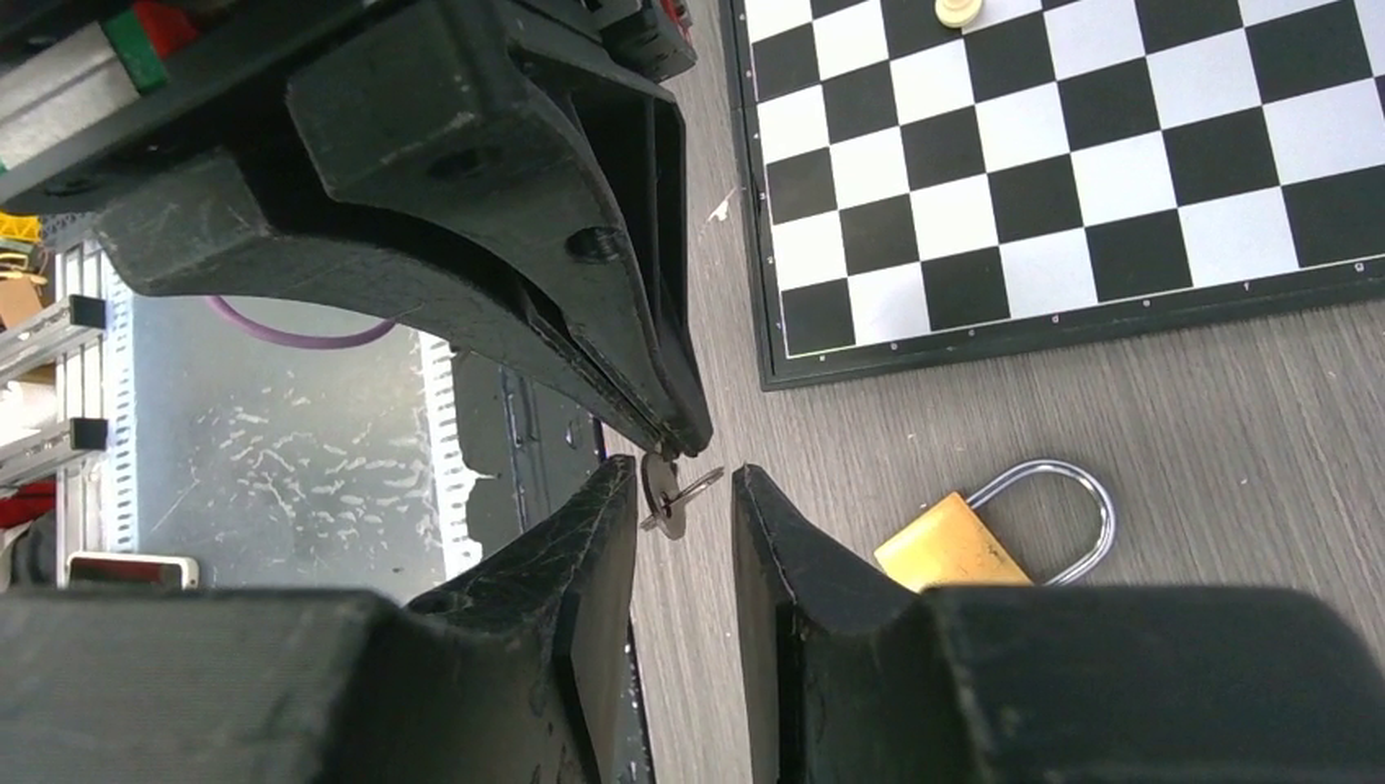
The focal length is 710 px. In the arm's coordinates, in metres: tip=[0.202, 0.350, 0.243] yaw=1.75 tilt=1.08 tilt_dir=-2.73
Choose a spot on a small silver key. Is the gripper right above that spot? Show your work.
Small silver key: at (665, 497)
Where the gripper would land: (865, 492)
Error right in the picture ≈ -0.006 m
Error up in the picture ≈ -0.005 m
Picture right, in the arm's axes = (cos(yaw), sin(yaw)) = (cos(1.75), sin(1.75)) = (-0.178, 0.984)
Picture up, in the arm's axes = (-sin(yaw), cos(yaw)) = (-0.984, -0.178)
Move = error right · picture right + error up · picture up = -0.006 · (-0.178, 0.984) + (-0.005) · (-0.984, -0.178) = (0.006, -0.005) m
Goal = tip + move = (0.202, 0.350) + (0.006, -0.005) = (0.208, 0.345) m
Length of the move = √(0.006² + (-0.005)²) = 0.008 m
Lined up (within 0.02 m)? 0.008 < 0.02, so yes
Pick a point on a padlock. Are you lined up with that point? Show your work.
Padlock: at (944, 551)
Where the gripper would land: (865, 492)
Error right in the picture ≈ 0.038 m
Error up in the picture ≈ -0.027 m
Picture right, in the arm's axes = (cos(yaw), sin(yaw)) = (cos(1.75), sin(1.75)) = (-0.178, 0.984)
Picture up, in the arm's axes = (-sin(yaw), cos(yaw)) = (-0.984, -0.178)
Move = error right · picture right + error up · picture up = 0.038 · (-0.178, 0.984) + (-0.027) · (-0.984, -0.178) = (0.020, 0.042) m
Goal = tip + move = (0.202, 0.350) + (0.020, 0.042) = (0.222, 0.392) m
Length of the move = √(0.020² + 0.042²) = 0.047 m
Lined up (within 0.02 m)? 0.047 ≥ 0.02, so no
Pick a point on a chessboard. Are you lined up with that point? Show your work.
Chessboard: at (1060, 175)
Where the gripper would land: (865, 492)
Error right in the picture ≈ 0.096 m
Error up in the picture ≈ 0.141 m
Picture right, in the arm's axes = (cos(yaw), sin(yaw)) = (cos(1.75), sin(1.75)) = (-0.178, 0.984)
Picture up, in the arm's axes = (-sin(yaw), cos(yaw)) = (-0.984, -0.178)
Move = error right · picture right + error up · picture up = 0.096 · (-0.178, 0.984) + 0.141 · (-0.984, -0.178) = (-0.156, 0.069) m
Goal = tip + move = (0.202, 0.350) + (-0.156, 0.069) = (0.046, 0.419) m
Length of the move = √((-0.156)² + 0.069²) = 0.171 m
Lined up (within 0.02 m)? 0.171 ≥ 0.02, so no
